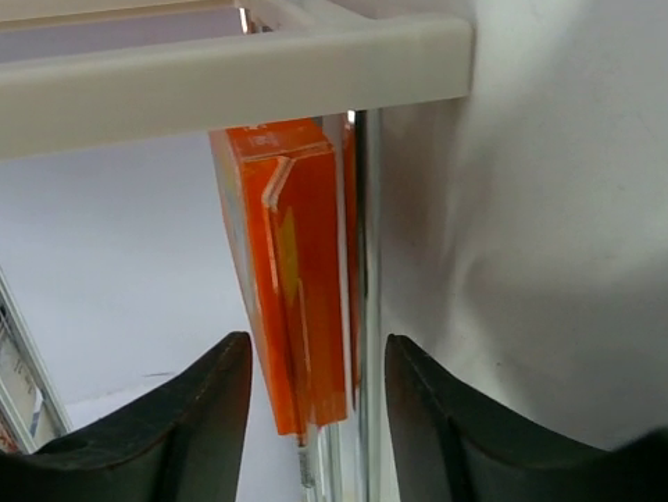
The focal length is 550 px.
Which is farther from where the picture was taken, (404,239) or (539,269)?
(404,239)

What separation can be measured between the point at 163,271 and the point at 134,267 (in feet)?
0.10

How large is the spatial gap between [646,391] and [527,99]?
59mm

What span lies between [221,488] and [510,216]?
0.283 ft

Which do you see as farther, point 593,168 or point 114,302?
point 114,302

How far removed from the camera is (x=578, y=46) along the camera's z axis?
0.313ft

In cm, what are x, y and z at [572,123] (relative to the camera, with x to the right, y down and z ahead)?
(4.3, -2.3, 10.0)

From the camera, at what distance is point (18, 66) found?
10.8cm

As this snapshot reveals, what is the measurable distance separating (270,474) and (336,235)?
0.67m

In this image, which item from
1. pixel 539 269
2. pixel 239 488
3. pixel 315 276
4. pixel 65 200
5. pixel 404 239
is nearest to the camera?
pixel 539 269

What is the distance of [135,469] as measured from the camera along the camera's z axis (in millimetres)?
62

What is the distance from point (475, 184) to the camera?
139mm

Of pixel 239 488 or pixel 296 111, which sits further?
pixel 239 488

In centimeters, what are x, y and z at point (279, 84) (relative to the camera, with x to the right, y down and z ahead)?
(-1.2, -3.6, 11.9)

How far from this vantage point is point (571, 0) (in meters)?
0.10

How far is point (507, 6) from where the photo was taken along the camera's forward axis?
112 mm

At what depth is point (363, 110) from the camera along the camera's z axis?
129 millimetres

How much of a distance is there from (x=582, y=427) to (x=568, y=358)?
1.5 centimetres

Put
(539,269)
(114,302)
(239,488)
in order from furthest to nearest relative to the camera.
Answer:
1. (239,488)
2. (114,302)
3. (539,269)

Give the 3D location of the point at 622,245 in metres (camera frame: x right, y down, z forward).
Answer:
(0.049, -0.001, 0.093)

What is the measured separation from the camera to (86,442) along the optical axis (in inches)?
2.88

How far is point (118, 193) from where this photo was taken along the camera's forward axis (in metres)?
0.41
